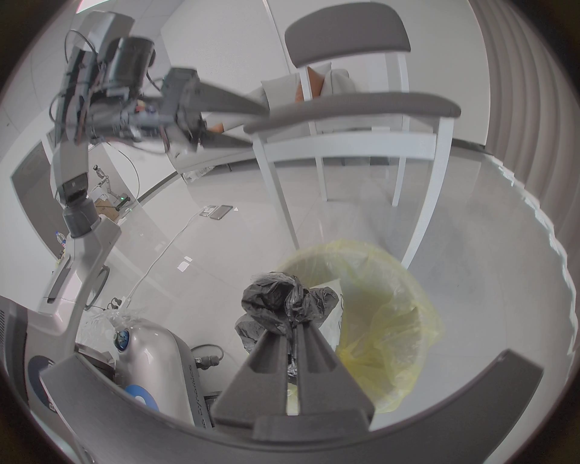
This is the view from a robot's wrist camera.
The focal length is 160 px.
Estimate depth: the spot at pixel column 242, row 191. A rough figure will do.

roughly 1.12m

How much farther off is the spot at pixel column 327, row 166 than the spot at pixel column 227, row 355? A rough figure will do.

roughly 0.69m

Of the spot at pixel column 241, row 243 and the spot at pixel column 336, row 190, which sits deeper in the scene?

the spot at pixel column 336, row 190

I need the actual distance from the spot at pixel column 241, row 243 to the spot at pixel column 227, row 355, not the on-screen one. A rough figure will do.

roughly 0.45m

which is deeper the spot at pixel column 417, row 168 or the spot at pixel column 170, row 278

the spot at pixel column 417, row 168

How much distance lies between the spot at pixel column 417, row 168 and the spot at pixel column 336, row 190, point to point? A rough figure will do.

roughly 0.59m

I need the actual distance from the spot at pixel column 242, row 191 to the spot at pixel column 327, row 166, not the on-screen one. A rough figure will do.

roughly 0.64m

